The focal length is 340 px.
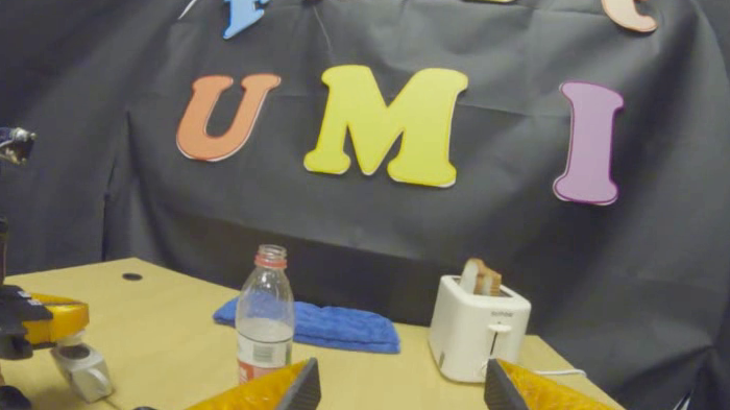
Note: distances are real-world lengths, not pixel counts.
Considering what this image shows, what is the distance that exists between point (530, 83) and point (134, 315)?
98.5 centimetres

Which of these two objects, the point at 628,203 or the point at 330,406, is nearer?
the point at 330,406

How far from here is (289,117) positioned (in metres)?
0.805

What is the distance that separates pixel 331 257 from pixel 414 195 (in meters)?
0.234

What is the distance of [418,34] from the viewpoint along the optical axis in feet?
2.420

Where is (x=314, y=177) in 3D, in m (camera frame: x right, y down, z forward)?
(-0.116, -0.070, 0.753)

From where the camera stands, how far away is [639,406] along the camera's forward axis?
42.1 centimetres

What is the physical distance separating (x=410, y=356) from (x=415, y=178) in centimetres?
39.6

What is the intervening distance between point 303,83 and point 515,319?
771mm

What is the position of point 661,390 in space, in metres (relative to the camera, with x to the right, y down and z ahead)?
(0.638, 0.470, 0.396)

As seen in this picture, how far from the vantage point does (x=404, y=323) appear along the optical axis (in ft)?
2.280

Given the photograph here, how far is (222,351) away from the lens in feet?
1.522

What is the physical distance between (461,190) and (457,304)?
0.279m

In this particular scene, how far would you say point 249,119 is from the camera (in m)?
0.840

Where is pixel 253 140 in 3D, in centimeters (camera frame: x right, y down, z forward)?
(-29.1, -18.9, 82.0)

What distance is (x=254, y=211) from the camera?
2.561 feet

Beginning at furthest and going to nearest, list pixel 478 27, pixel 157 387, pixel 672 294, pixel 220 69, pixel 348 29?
pixel 220 69 > pixel 348 29 > pixel 478 27 > pixel 672 294 > pixel 157 387

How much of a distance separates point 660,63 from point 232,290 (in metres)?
1.246

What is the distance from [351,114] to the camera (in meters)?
0.746

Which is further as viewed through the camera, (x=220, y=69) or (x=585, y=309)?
(x=220, y=69)

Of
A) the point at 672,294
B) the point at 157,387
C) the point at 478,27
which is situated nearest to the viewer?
the point at 157,387

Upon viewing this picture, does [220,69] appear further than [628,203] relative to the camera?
Yes

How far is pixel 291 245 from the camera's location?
0.743 metres
